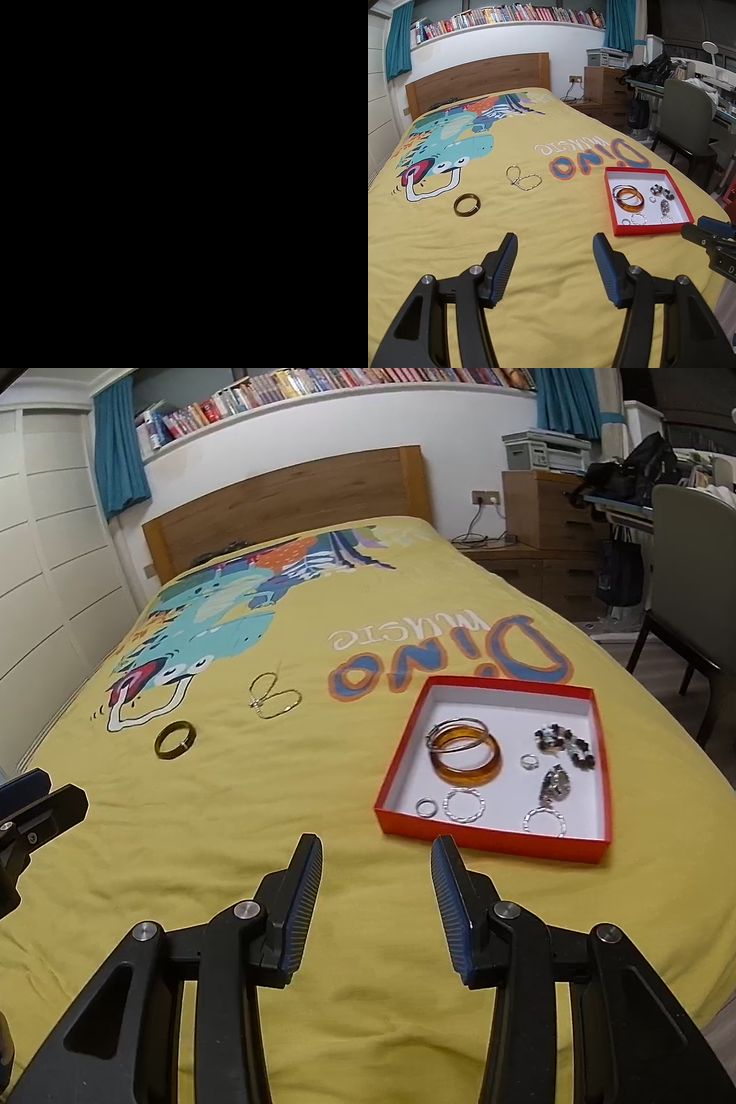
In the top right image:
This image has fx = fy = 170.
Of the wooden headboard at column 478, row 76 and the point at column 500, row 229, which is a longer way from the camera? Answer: the wooden headboard at column 478, row 76
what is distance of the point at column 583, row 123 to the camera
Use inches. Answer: 35.2 in
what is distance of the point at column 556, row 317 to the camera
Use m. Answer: 0.212 m
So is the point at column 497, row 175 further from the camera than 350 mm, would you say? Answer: yes
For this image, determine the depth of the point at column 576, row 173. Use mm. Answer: 505 mm
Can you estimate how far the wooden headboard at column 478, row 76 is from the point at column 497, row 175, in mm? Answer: 1504 mm
